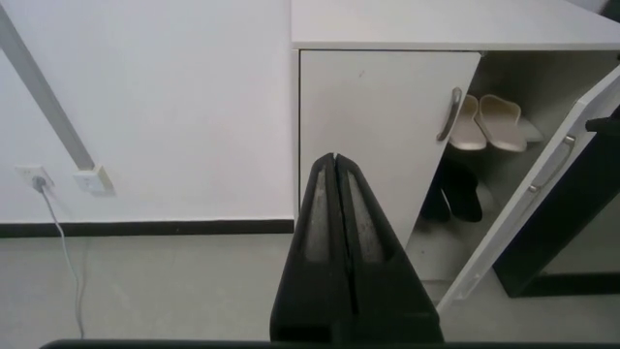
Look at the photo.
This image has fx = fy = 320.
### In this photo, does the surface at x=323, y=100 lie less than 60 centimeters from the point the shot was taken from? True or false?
True

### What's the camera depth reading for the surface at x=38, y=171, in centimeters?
82.5 centimeters

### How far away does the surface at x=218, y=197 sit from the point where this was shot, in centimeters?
91.8 centimeters

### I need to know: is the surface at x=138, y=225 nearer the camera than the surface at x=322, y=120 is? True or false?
False

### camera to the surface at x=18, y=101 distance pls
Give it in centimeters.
69.2 centimeters

